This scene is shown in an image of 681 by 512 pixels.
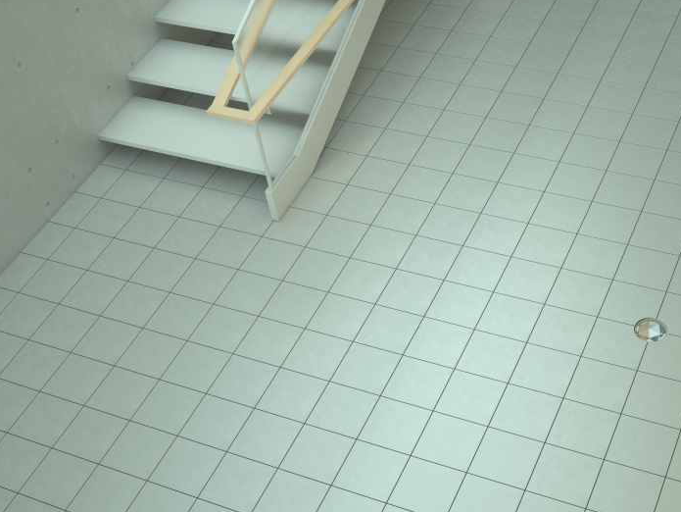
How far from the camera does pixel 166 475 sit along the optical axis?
4.49m

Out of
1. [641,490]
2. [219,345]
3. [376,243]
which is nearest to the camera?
[641,490]

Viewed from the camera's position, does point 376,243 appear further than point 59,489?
Yes

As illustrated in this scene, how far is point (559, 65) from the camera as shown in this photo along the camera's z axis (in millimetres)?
6850

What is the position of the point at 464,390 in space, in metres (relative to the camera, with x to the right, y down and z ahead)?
(0.69, 0.72, 4.65)

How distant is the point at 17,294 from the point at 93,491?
1.77 m

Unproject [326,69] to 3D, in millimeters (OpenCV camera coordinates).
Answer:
(-76, -1173, 6254)

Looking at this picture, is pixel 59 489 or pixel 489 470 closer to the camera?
pixel 489 470

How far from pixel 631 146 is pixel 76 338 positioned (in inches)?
152

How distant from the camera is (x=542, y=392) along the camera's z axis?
457 cm

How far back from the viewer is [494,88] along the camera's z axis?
6735mm

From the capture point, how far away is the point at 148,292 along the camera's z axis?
5.60 meters

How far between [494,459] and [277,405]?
128 cm

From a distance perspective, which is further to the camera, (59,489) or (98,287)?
(98,287)

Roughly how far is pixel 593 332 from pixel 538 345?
0.33 metres

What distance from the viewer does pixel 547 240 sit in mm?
5463

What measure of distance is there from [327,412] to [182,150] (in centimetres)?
248

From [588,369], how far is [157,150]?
3.45m

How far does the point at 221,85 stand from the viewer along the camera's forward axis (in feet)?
17.9

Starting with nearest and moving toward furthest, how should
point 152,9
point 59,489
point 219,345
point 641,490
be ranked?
point 641,490, point 59,489, point 219,345, point 152,9

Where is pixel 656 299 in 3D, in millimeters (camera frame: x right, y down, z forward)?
(1862, 233, 4966)

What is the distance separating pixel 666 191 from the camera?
18.6ft

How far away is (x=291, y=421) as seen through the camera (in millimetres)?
4657
